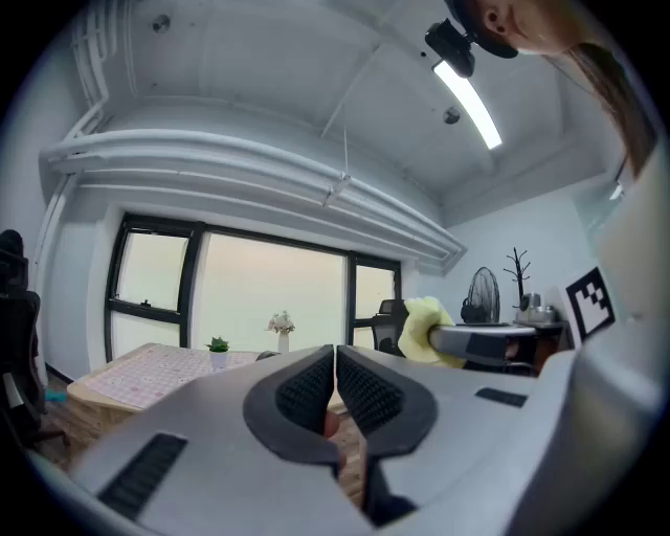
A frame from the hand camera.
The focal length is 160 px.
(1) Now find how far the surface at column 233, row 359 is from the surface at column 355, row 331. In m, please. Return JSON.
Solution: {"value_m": 1.40}
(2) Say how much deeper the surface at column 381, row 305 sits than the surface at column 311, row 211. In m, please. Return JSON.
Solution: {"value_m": 0.26}
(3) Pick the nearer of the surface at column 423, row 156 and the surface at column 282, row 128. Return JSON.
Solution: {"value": "surface at column 282, row 128"}
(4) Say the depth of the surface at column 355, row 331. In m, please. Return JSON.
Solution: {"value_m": 1.88}
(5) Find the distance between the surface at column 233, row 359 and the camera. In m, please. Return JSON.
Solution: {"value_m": 0.82}
